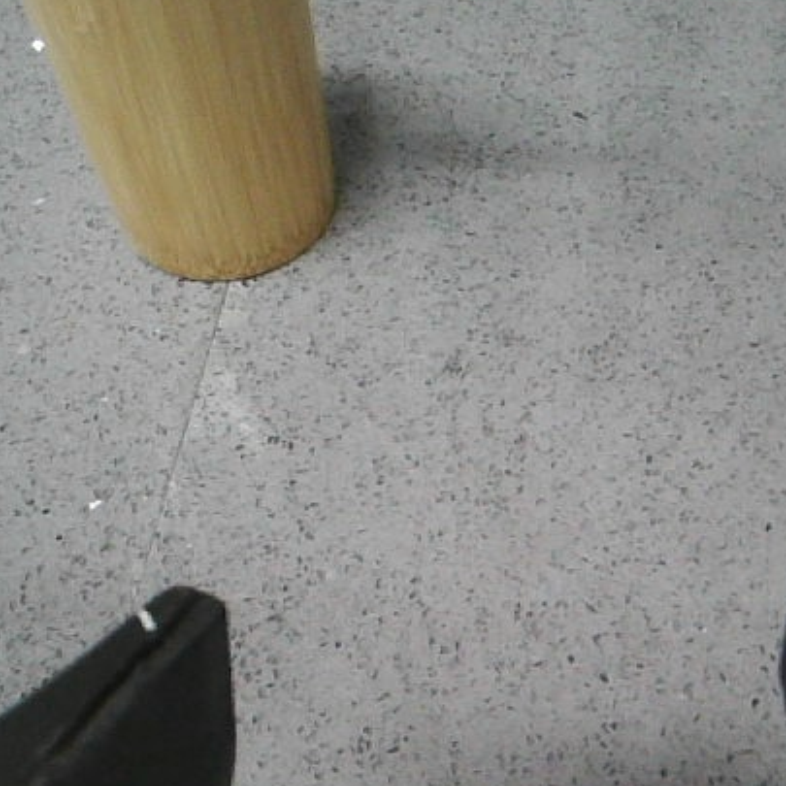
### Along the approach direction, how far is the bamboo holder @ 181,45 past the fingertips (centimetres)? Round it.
About 18 cm.

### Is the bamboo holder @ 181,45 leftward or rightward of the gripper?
Left.

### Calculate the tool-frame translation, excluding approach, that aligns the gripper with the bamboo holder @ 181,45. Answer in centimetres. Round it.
9 cm left; 7 cm up.

